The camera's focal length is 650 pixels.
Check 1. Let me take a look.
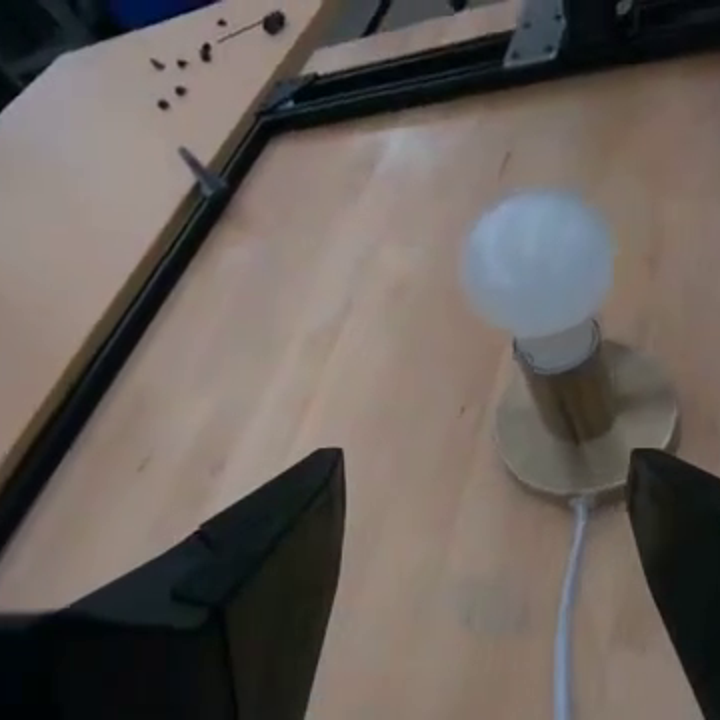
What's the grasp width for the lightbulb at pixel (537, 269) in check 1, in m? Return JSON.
{"estimate_m": 0.057}

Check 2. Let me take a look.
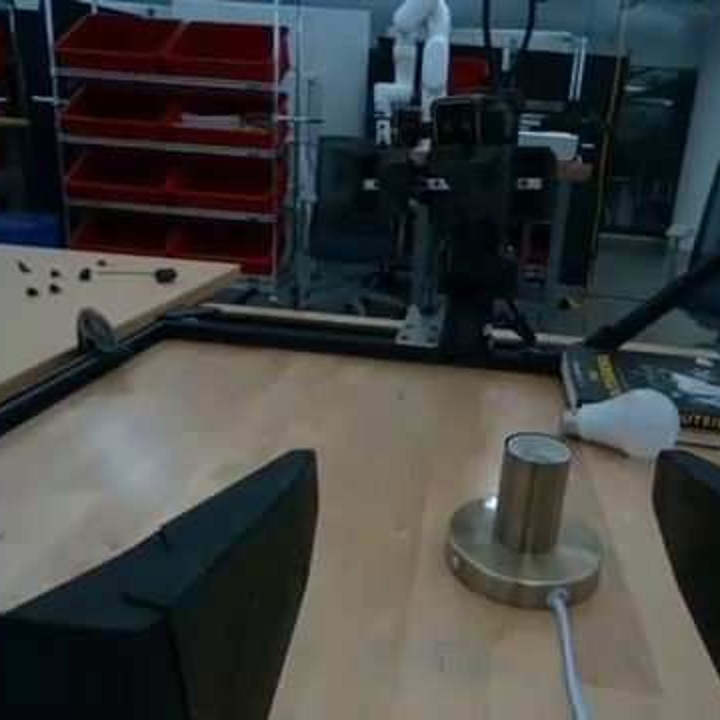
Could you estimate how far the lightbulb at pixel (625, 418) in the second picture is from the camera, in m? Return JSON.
{"estimate_m": 0.539}

